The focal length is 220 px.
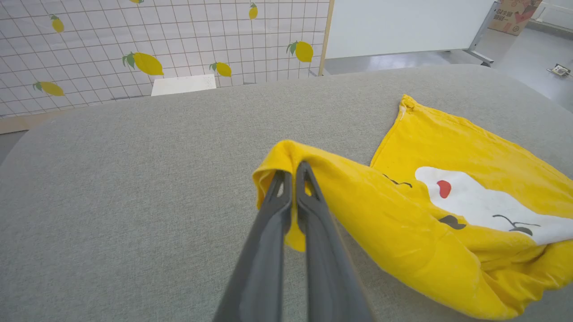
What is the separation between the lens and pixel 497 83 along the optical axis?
47.9cm

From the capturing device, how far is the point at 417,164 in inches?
10.96

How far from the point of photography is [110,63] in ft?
2.180

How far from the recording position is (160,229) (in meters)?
0.216

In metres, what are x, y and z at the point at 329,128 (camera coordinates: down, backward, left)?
(-0.038, -0.330, -0.064)

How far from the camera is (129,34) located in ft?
2.073

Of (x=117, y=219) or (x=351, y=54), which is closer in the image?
(x=117, y=219)

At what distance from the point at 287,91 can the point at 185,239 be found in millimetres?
293

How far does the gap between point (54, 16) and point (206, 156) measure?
690 mm

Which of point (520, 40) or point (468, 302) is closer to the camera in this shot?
point (468, 302)

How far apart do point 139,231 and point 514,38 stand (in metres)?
2.972

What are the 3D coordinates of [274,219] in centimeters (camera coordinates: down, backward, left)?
(2.2, -7.3, 0.4)

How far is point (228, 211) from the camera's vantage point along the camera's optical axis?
0.762 ft

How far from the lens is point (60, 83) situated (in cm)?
64.7

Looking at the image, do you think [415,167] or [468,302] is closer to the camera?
[468,302]

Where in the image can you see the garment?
[447,147]

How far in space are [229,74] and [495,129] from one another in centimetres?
78.4

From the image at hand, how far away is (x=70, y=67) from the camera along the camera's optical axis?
631mm
